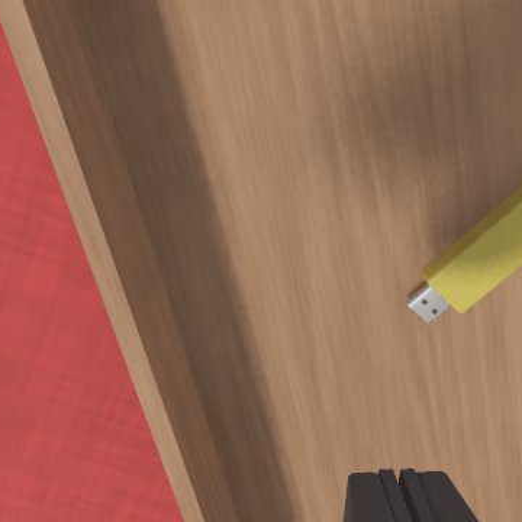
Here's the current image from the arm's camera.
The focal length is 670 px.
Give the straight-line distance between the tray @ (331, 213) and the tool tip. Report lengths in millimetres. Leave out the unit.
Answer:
64
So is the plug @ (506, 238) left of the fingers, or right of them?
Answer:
right
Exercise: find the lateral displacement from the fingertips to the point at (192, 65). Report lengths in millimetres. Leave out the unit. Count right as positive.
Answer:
-30
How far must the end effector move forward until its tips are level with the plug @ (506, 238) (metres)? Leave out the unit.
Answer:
0.054
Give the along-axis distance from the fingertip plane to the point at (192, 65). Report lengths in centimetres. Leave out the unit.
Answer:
6.0
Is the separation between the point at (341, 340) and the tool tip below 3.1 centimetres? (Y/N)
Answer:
N
